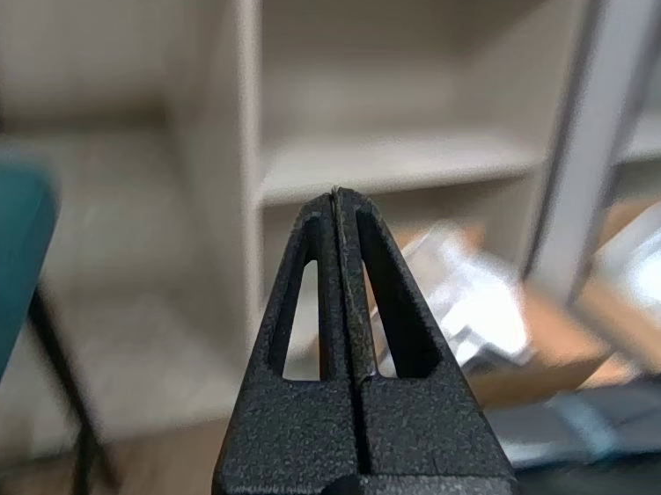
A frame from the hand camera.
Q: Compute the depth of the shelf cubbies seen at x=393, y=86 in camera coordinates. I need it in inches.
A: 51.1
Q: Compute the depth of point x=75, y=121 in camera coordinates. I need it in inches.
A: 97.8
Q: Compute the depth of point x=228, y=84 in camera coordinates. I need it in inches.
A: 37.2
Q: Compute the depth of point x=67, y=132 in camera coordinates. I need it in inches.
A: 94.3
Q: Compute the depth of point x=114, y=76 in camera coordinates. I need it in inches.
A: 96.1
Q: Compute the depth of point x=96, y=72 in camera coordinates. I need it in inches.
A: 94.9
